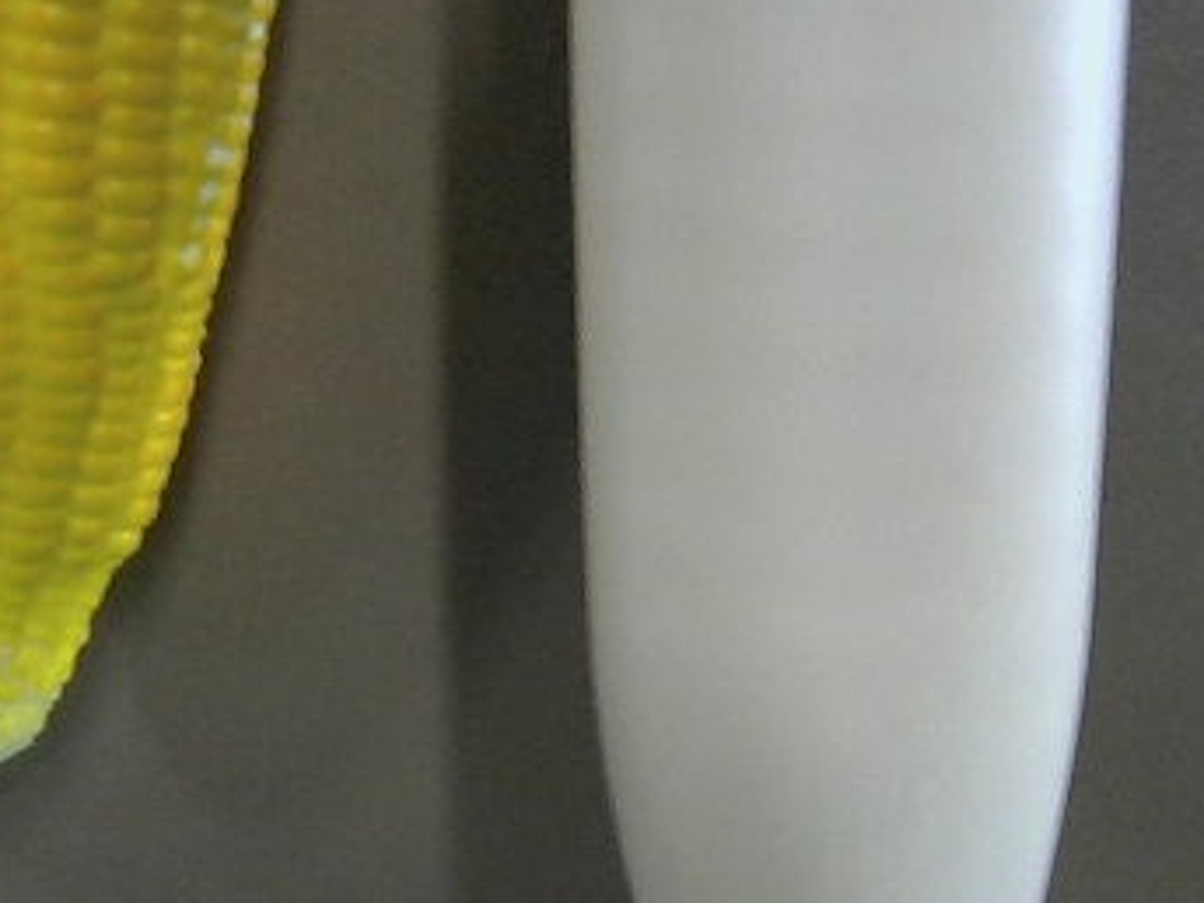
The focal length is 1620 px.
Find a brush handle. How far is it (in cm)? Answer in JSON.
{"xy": [852, 404], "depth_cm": 11.6}
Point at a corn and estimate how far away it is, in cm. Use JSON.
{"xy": [40, 162], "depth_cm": 17.4}
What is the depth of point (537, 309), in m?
0.214
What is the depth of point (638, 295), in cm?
12.2
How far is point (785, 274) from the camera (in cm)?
11.6
